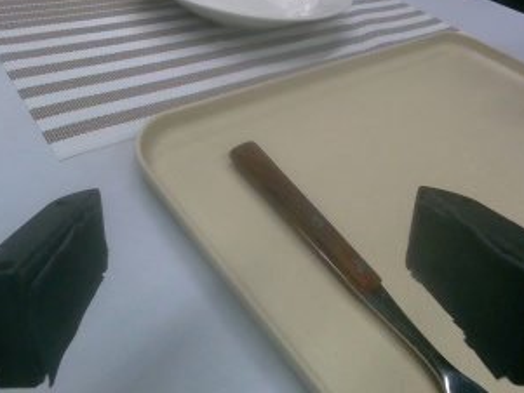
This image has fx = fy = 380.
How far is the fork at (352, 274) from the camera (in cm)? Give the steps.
True size ≈ 1.4 cm
Edge pixels: (343, 284), (366, 263)
Apparent size = √((366 − 343)² + (284 − 263)²) = 31 px
Depth = focal length × true size ÷ apparent size = 380 × 1.4 ÷ 31 = 17.2 cm
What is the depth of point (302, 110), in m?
0.261
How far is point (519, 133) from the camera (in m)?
0.285
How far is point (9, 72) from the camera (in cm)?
24.7
